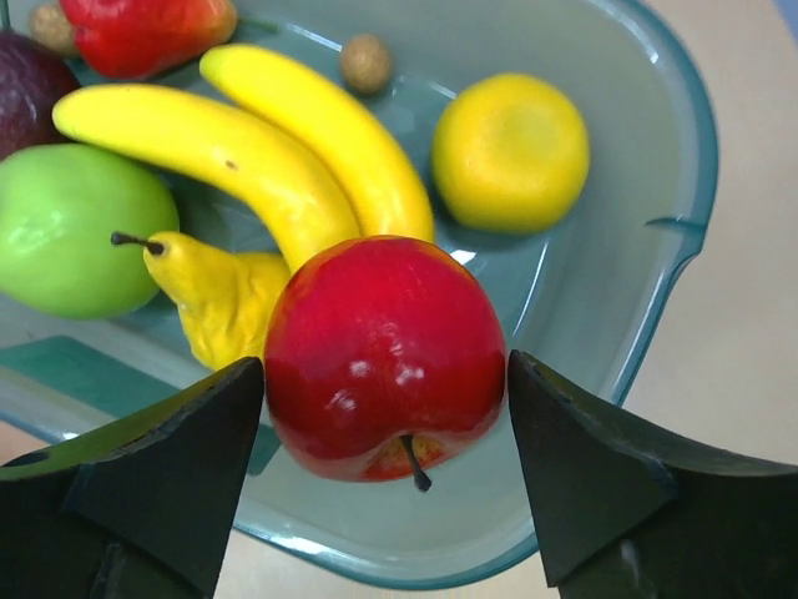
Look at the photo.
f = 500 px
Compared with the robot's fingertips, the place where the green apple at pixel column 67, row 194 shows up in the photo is higher.
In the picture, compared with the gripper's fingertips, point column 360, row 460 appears lower.
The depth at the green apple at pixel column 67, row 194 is 0.20 m.
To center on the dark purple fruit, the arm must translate left.
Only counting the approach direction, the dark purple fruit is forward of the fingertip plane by 0.15 m.
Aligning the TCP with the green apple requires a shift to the left.
